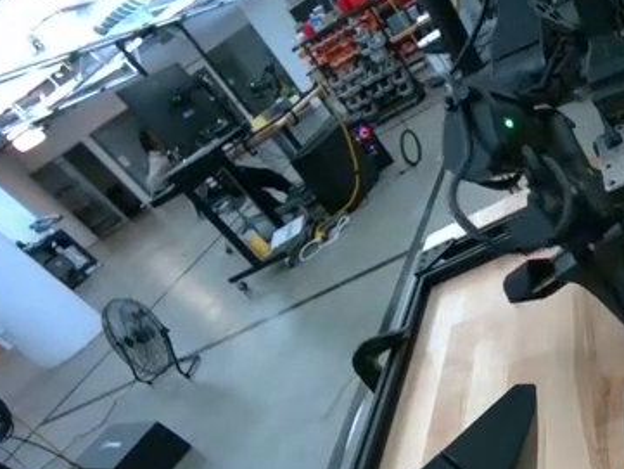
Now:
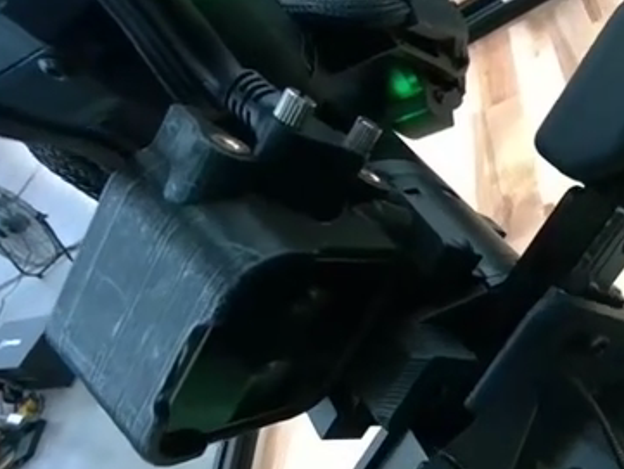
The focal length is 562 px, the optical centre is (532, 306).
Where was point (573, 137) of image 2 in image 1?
moved
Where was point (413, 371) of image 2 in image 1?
moved
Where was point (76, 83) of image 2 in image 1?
moved
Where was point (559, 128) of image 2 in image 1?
moved
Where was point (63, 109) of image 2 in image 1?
moved
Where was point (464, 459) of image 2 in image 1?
on the gripper
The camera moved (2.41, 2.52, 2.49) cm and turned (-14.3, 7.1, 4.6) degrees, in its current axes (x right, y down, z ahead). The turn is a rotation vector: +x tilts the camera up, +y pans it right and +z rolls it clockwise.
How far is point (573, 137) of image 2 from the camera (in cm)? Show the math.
Match in image 1: it moved, so can't triangulate
Depth ≈ 10.4 cm
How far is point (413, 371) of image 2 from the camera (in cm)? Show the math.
Match in image 1: it moved, so can't triangulate
Depth ≈ 11.9 cm
